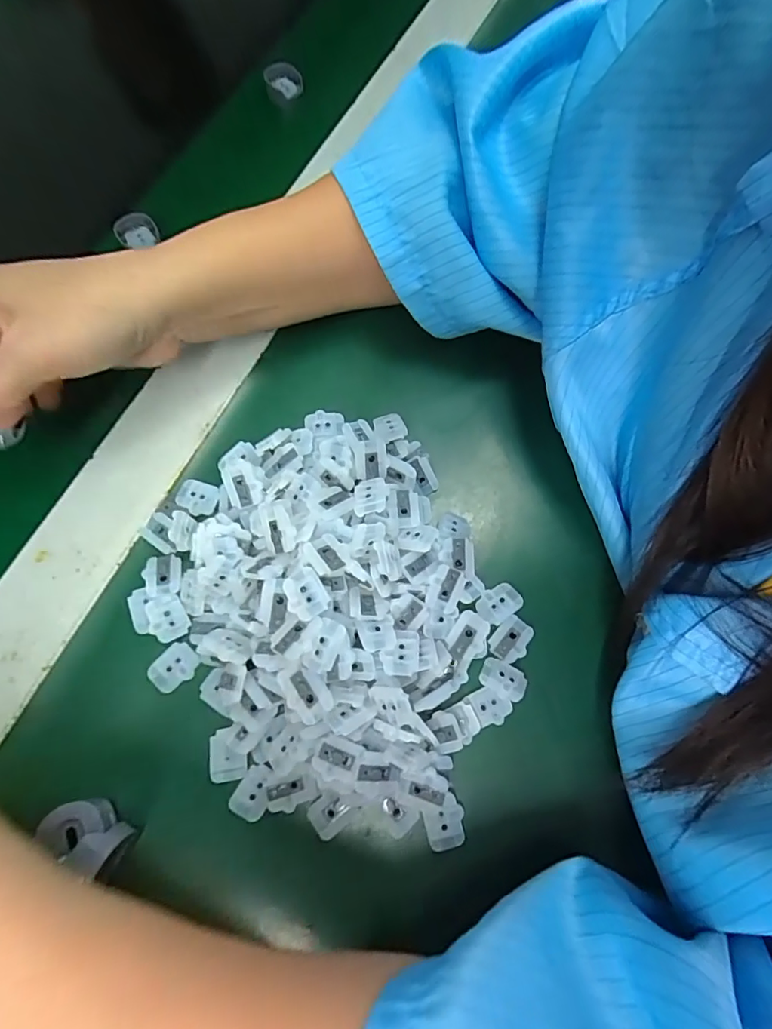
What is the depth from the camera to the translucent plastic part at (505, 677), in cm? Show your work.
Edge pixels: (482, 667), (525, 691)
Actual size across the view ≈ 2.3 cm
Size in the image = sqrt((525 - 482)^2 + (691 - 667)^2) = 49 px
Focal length ≈ 490 px
Depth = focal length * actual size / size in the image = 490 * 2.3 / 49 = 23.0 cm
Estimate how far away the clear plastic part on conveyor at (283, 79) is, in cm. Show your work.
Edge pixels: (264, 81), (303, 81)
Actual size across the view ≈ 2.9 cm
Size in the image = 303 - 264 = 39 px
Depth = focal length * actual size / size in the image = 490 * 2.9 / 39 = 36.4 cm
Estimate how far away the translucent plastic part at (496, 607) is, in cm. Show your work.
Edge pixels: (483, 618), (513, 588)
Actual size across the view ≈ 2.2 cm
Size in the image = sqrt((513 - 483)^2 + (618 - 588)^2) = 42 px
Depth = focal length * actual size / size in the image = 490 * 2.2 / 42 = 25.7 cm
